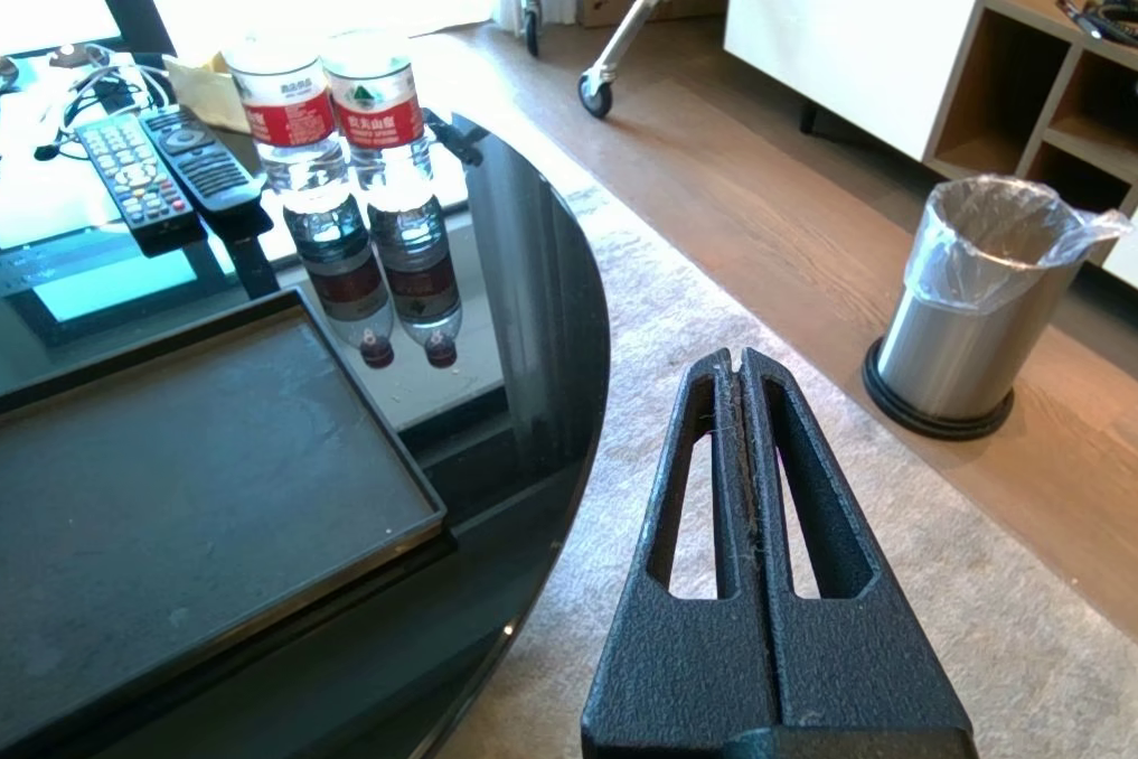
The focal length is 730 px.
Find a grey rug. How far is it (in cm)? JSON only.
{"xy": [1092, 723], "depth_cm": 79.8}
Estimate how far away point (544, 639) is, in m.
0.832
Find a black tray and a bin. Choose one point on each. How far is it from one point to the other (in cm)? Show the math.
Black tray: pixel (193, 485), depth ~ 42.4 cm
Bin: pixel (1008, 239), depth ~ 99.6 cm
Offset in the image plane ~ 79.4 cm
Depth offset = 99.6 - 42.4 = 57.2 cm
Distance = sqrt(offset in the image plane**2 + depth offset**2) = sqrt(79.4**2 + 57.2**2) = 97.9 cm
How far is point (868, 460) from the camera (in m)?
1.028
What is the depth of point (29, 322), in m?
0.518
